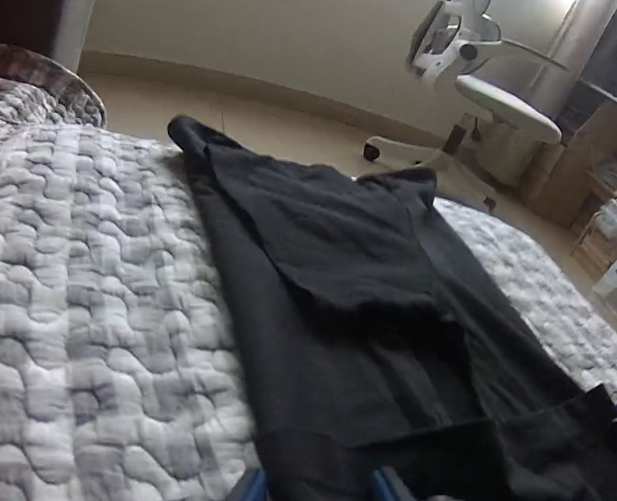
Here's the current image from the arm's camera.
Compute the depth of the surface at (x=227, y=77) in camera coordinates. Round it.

Estimated at 2.06 m.

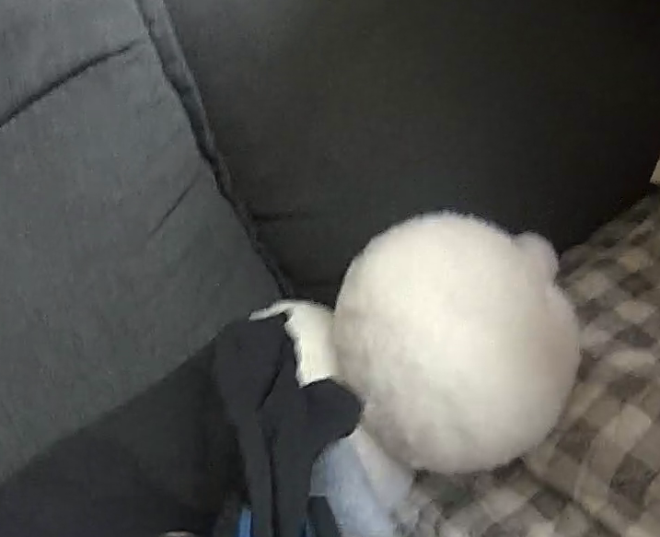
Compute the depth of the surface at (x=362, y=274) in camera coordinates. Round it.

Estimated at 0.28 m.

